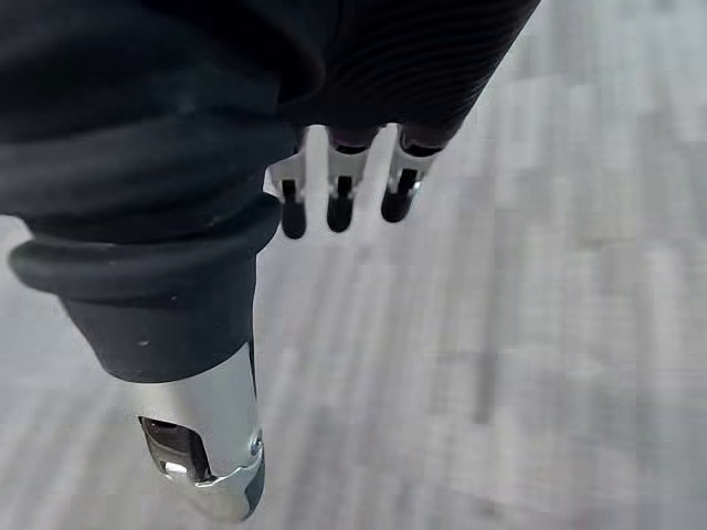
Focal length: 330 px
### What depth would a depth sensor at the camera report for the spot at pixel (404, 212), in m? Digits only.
0.219

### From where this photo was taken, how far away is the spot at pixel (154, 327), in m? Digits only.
0.053

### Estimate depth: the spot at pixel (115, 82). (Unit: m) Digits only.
0.033

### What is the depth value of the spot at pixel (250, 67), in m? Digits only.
0.040

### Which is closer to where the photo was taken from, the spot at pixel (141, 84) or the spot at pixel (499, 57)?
spot at pixel (141, 84)

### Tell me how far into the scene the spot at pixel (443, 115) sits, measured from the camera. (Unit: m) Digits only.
0.067

